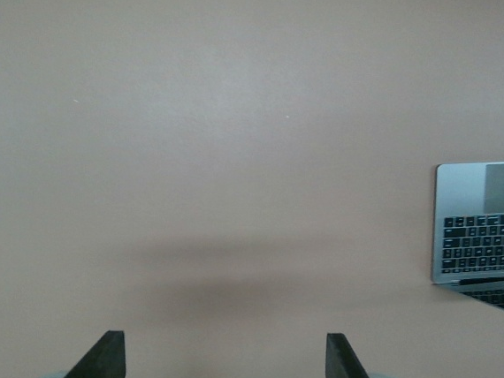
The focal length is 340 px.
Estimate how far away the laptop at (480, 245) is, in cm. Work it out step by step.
Actual size ≈ 23.8 cm
Opposite edges: (480, 162), (480, 299)
Apparent size = 299 - 162 = 137 px
Distance = focal length × actual size / apparent size = 340 × 23.8 / 137 = 59.1 cm
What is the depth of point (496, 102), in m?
0.562
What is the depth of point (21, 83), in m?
0.515
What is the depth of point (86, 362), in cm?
11.9
